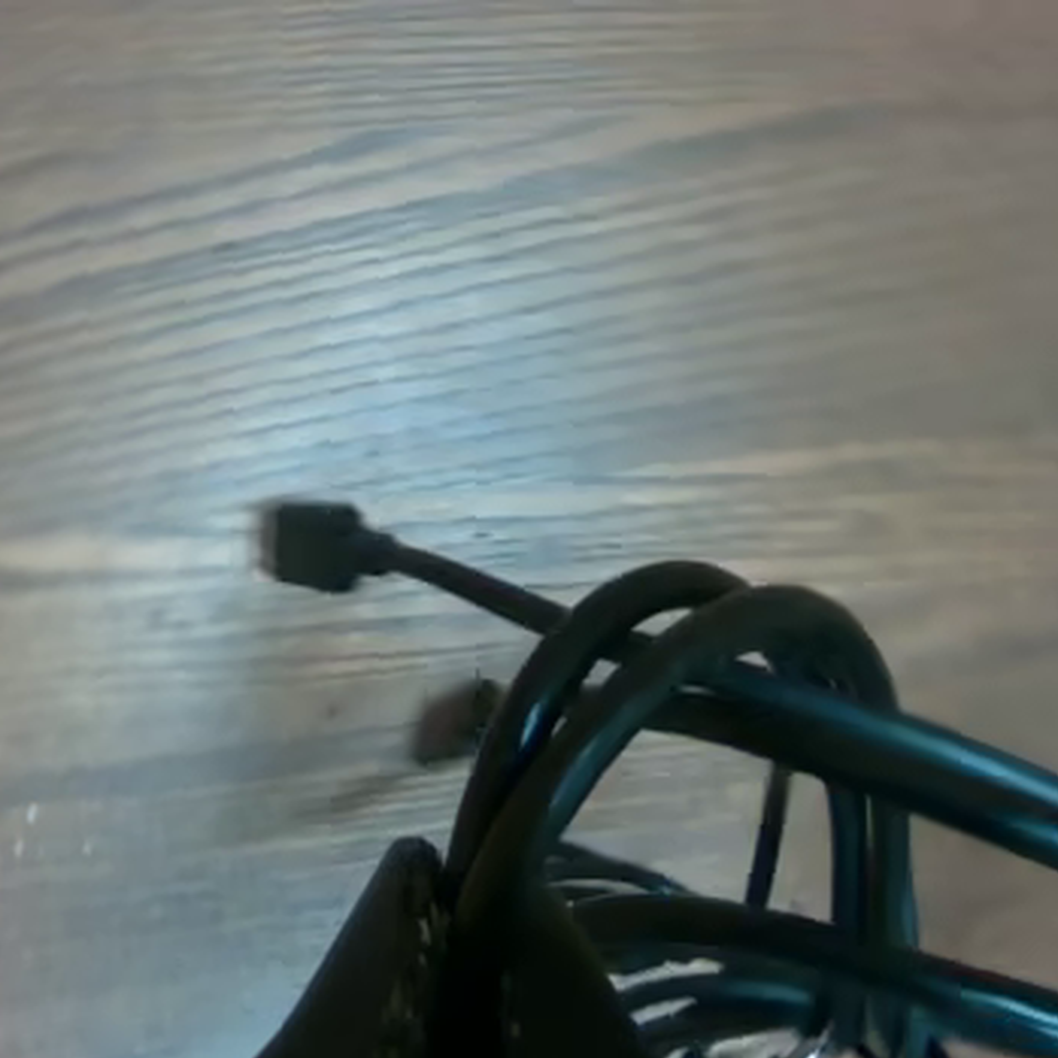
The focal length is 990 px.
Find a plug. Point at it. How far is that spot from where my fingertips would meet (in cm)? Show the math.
Where the fingertips would meet: at (469, 895), depth ≈ 9.5 cm
Plug: at (325, 547), depth ≈ 31.6 cm
Forward = object depth - fingertip depth = 31.6 - 9.5 = 22.1 cm
Right of the fingertips ≈ -4.8 cm
Down from the fingertips ≈ -3.4 cm
Straight-line distance = √(forward² + right² + down²) = √(22.1² + (-4.8)² + (-3.4)²) = 22.9 cm
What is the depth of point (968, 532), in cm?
34.8
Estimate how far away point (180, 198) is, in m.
0.31
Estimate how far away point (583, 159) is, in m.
0.33
